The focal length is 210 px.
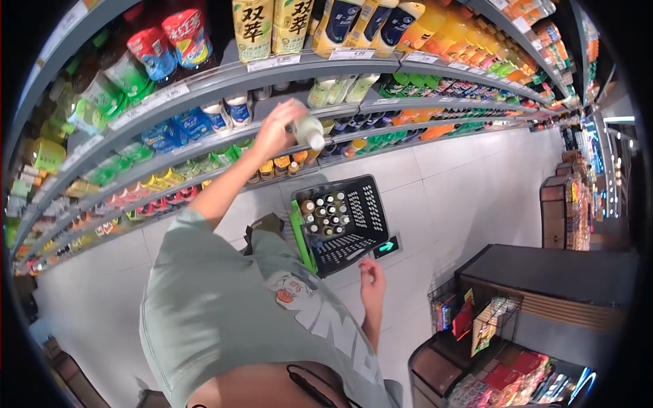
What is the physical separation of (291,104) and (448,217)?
6.508 ft

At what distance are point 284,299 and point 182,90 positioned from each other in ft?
1.298

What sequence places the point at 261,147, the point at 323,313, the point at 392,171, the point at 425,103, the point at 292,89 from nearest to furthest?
the point at 323,313 < the point at 261,147 < the point at 292,89 < the point at 425,103 < the point at 392,171

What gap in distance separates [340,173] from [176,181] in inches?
43.59

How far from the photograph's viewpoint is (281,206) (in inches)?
56.97

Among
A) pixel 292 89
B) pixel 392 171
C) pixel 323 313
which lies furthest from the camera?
pixel 392 171

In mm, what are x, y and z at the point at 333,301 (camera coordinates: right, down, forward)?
(17, 191, 377)

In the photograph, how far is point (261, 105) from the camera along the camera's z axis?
594mm

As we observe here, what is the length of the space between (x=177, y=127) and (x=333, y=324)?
1.915 ft

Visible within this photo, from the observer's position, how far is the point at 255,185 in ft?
4.221

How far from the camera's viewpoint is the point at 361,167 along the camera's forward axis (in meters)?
1.549

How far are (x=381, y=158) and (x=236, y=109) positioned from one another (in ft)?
4.258

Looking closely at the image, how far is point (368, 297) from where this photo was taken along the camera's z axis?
452 mm

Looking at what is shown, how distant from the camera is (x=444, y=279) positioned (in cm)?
178.1

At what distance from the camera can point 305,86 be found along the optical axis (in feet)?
2.045

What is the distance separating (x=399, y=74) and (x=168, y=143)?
72.4cm

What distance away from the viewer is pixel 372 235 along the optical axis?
1200 millimetres

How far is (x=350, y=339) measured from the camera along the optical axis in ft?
0.932

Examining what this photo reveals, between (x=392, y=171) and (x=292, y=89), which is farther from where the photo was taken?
(x=392, y=171)

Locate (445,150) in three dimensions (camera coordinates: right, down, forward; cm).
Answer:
(120.0, -53.1, 180.7)

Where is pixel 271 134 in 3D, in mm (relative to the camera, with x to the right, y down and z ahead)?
(-113, -145, 413)

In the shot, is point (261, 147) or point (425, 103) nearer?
point (261, 147)

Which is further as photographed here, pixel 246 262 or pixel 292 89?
pixel 292 89
